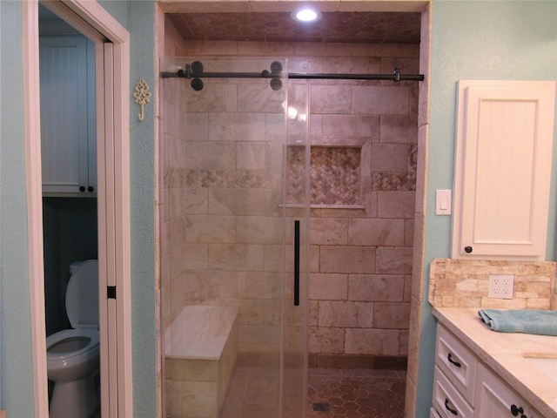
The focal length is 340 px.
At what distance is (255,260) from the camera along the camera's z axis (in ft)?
6.34

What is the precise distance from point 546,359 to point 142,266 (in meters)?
1.73

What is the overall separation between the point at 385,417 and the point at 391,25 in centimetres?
266

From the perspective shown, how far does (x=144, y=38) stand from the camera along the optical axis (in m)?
1.64

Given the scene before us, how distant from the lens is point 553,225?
1.63 meters

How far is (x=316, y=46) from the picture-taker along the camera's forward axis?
2686mm

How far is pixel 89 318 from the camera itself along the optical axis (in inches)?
93.7

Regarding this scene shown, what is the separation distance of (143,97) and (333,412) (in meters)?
2.29

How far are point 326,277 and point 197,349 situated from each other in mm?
1260

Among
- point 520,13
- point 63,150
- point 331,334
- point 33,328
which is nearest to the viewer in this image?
point 33,328

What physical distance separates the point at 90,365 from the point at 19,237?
4.66 ft

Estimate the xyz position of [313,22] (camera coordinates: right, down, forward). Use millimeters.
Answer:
(237, -1254, 2299)

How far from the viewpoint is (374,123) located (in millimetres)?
2725

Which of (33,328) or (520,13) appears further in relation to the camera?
(520,13)

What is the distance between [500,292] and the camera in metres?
1.65

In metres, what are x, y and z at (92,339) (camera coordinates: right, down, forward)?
(-1.21, 0.85, 2.23)

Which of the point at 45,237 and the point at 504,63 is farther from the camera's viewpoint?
the point at 45,237

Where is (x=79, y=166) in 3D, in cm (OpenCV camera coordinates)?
(-130, -28, 224)

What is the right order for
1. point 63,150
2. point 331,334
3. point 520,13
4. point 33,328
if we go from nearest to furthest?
point 33,328 < point 520,13 < point 63,150 < point 331,334

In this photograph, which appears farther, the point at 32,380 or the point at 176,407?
the point at 176,407

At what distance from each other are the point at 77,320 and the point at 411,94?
2.98m

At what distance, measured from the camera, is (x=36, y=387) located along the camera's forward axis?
42.8 inches

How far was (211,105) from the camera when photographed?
186 centimetres
